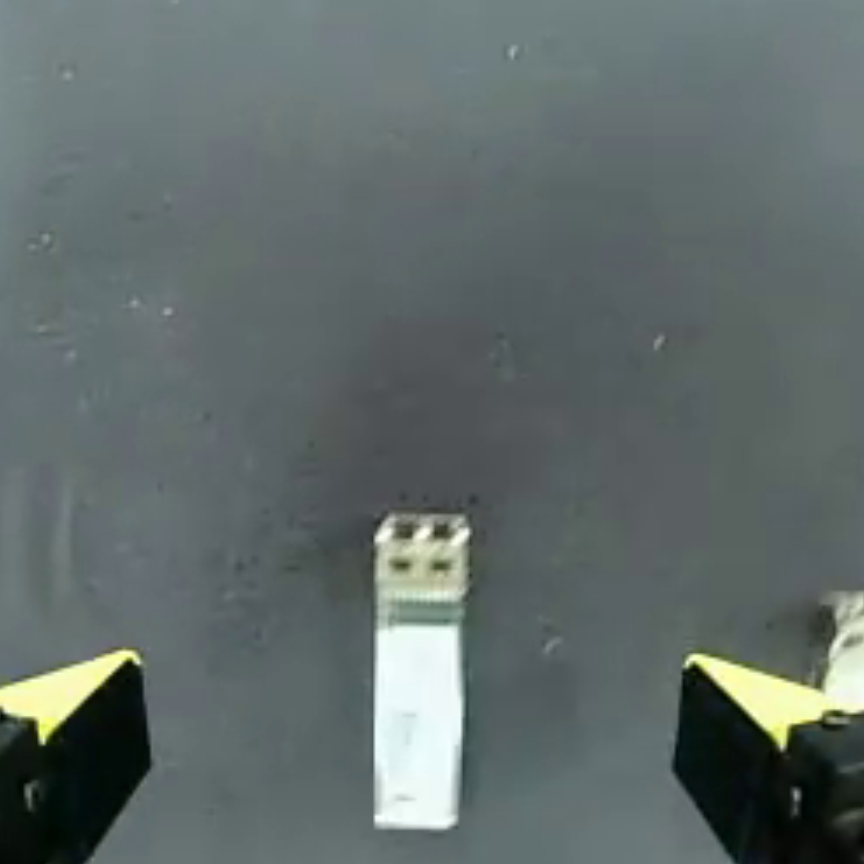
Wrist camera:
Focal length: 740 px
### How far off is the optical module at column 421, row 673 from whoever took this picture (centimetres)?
~11.8 centimetres.

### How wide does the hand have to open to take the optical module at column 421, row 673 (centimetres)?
~1.5 centimetres.

